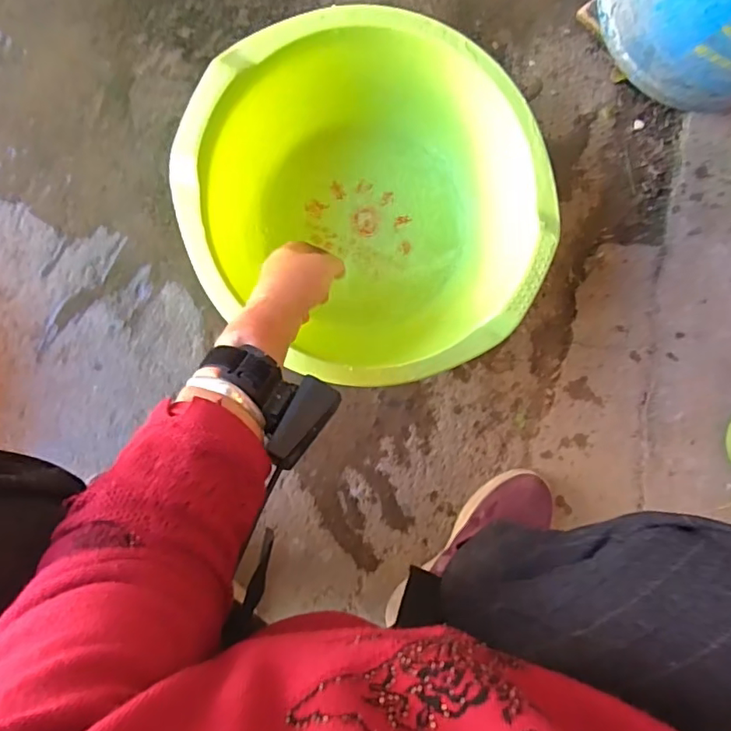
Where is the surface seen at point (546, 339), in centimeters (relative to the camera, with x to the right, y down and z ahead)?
(22.5, -3.2, 66.5)

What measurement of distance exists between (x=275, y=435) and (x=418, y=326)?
27.9 centimetres

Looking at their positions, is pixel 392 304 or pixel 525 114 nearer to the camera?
pixel 525 114

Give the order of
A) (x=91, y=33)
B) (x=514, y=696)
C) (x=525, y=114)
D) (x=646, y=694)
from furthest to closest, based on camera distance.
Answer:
(x=91, y=33) → (x=525, y=114) → (x=646, y=694) → (x=514, y=696)

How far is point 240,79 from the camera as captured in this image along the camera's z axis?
48.8 cm

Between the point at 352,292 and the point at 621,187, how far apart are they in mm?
362

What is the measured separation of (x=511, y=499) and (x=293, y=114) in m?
0.507

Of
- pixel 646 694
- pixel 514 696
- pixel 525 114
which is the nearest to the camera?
pixel 514 696

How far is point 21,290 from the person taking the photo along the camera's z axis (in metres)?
0.620

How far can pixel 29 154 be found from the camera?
0.614 m

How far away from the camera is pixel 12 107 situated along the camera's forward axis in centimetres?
60.6

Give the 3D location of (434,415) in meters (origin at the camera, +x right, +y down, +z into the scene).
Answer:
(0.084, 0.061, 0.660)

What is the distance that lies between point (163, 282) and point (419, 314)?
0.300 meters

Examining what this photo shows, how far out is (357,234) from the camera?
628 mm

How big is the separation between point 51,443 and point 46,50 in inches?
17.40

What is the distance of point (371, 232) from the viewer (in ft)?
2.064

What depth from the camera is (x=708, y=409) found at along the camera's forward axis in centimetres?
66.7

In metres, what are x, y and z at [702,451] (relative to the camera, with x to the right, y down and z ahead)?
(0.423, 0.108, 0.671)

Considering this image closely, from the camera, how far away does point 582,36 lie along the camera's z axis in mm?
648

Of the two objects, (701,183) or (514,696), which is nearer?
(514,696)

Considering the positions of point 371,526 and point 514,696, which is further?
point 371,526

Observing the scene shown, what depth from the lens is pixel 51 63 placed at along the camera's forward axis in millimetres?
605

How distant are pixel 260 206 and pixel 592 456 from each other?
0.503 metres
